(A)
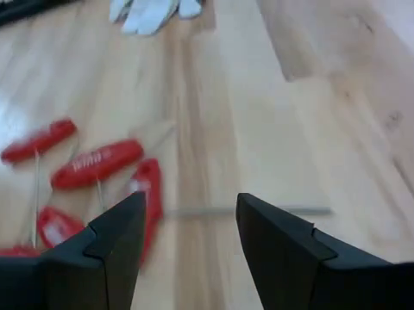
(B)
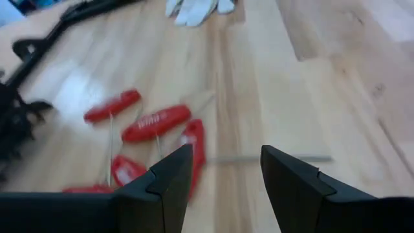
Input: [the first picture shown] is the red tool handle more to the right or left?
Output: Left
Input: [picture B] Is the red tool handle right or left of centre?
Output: Left
